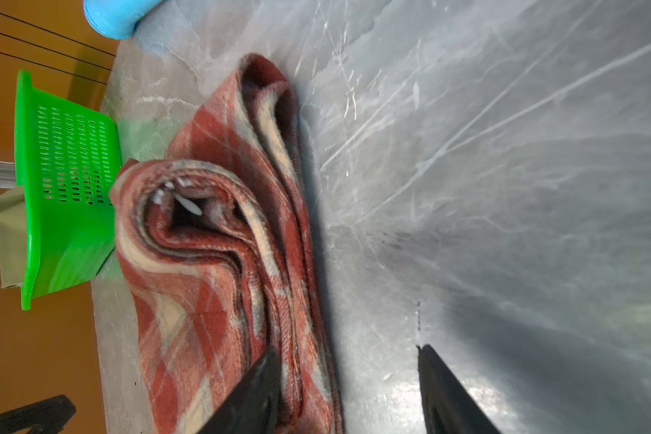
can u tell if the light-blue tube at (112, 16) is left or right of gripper left
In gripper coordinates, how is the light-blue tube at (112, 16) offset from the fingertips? left 28.2 cm, up 15.4 cm, forward 31.5 cm
